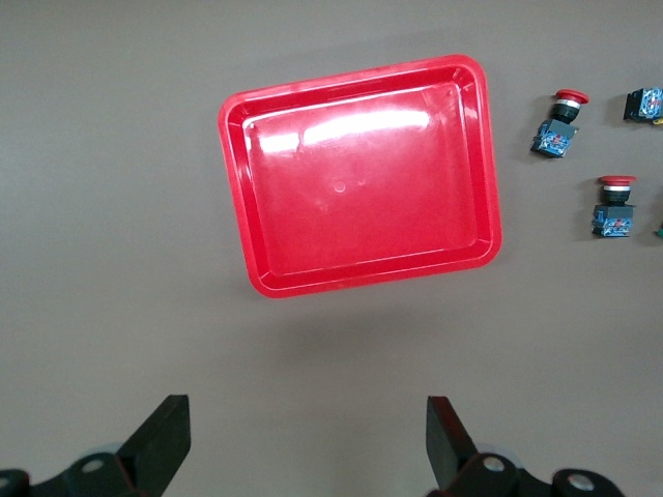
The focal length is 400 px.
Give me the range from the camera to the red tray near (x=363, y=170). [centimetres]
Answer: The camera is 52.5cm from the red tray near (x=363, y=170).
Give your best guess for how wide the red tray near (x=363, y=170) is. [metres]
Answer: 0.327m or so.
